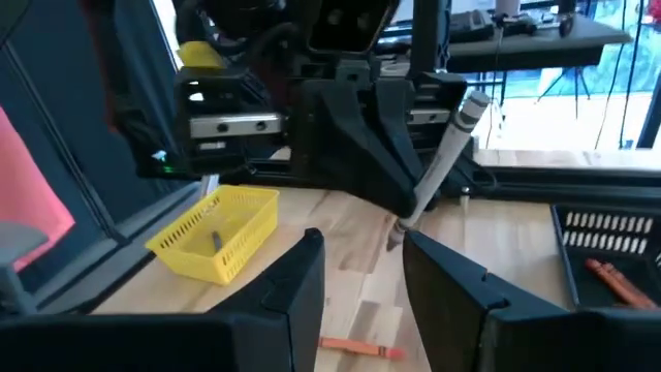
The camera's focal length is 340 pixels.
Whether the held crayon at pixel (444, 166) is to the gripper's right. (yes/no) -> yes
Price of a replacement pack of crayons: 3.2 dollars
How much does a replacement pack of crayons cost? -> A replacement pack of crayons costs 3.2 dollars.
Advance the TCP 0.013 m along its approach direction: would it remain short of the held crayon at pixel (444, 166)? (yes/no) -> yes
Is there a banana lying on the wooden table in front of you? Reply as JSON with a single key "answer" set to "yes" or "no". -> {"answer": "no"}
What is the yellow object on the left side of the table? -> It is a small plastic basket.
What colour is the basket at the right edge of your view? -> Black
